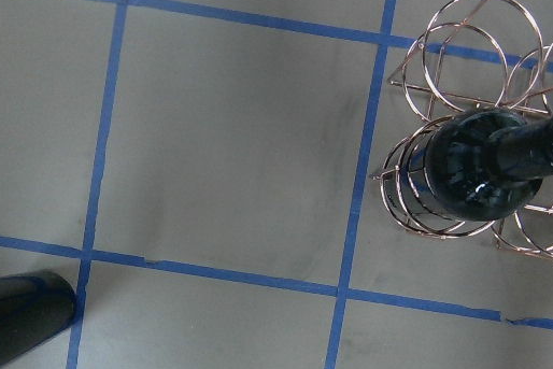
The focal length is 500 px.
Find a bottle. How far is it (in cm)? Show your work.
Pixel: (488, 159)
Opposite edges: (515, 113), (515, 209)
Size in pixels = 209 − 113 = 96 px
Real size ≈ 5.7 cm
Depth = focal length × real size ÷ size in pixels = 500 × 5.7 ÷ 96 = 29.7 cm
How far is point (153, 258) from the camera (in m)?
0.47
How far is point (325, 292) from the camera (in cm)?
47.4
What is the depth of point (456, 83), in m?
0.46
